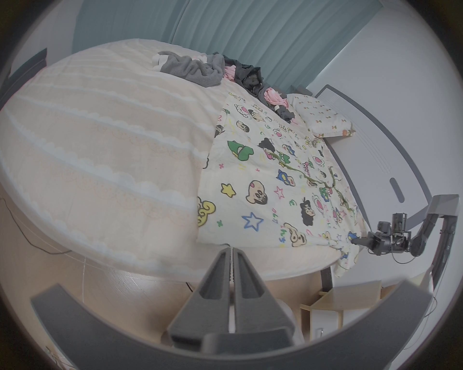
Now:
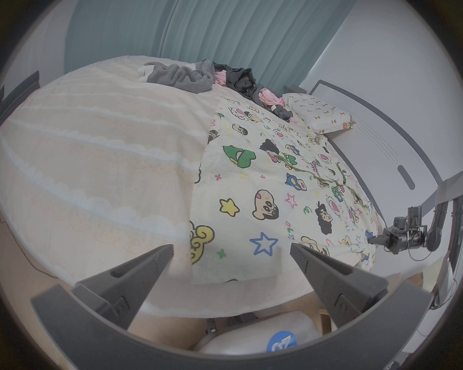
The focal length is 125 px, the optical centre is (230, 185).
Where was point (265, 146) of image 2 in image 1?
[263, 144]
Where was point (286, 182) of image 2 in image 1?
[277, 177]
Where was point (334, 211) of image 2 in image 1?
[318, 208]
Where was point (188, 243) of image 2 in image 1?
[196, 212]
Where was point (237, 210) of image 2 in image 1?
[234, 193]
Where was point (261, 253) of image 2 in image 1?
[249, 227]
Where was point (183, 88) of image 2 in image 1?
[194, 81]
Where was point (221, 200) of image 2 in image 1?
[222, 184]
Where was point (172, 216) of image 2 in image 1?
[185, 192]
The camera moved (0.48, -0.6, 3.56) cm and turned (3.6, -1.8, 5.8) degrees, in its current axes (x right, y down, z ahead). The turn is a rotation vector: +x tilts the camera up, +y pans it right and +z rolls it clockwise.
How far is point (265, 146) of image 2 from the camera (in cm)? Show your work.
Same point in image 1: (263, 144)
Lens distortion: small
Corrected for the turn = (263, 144) rotated by (-3.6, 1.8, -5.8) degrees = (263, 149)
Parallax in y = 149 − 146 = 3 px, too small to triangulate
Depth ≈ 23.5 cm
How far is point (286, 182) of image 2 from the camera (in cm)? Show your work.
Same point in image 1: (277, 177)
Lens distortion: small
Corrected for the turn = (277, 177) rotated by (-3.6, 1.8, -5.8) degrees = (281, 180)
Parallax in x = 281 − 286 = -5 px, too small to triangulate
Depth ≈ 19.1 cm
